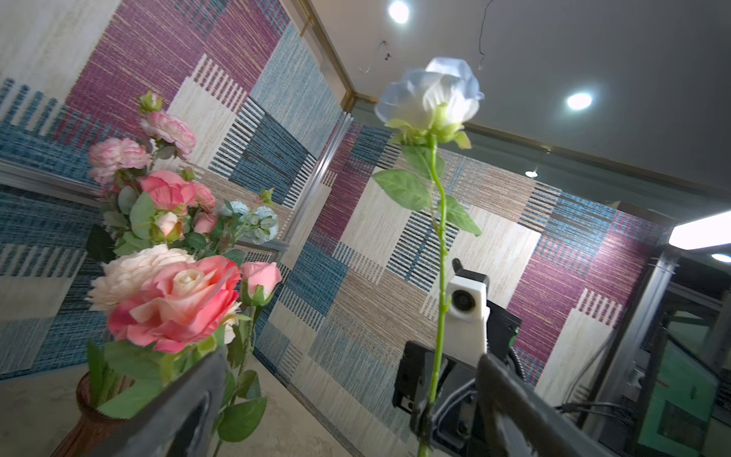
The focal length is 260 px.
If the gripper must move toward the pale rose located at (161, 124), should it shift left or right in this view? Answer: Left
Seen from the wrist camera, if the gripper carried a box over to the pale rose located at (161, 124), which way would the gripper move, left or right? Answer: Left
Does the pale rose located at (161, 124) fall short of being as far from the camera as the pink rose located at (176, 311)? Answer: No
Measuring in pixels up from the bottom edge of the photo, is the pale rose located at (161, 124) at a lesser height than the pink rose located at (176, 311)? Answer: No
For the longest reach from an image edge to the pink rose located at (176, 311), should the arm enter from the left or right edge? Answer: Right
If a lamp at the camera lit two equally pale objects, which would get more light, the pink rose located at (176, 311) or the pale rose located at (161, 124)? Answer: The pink rose
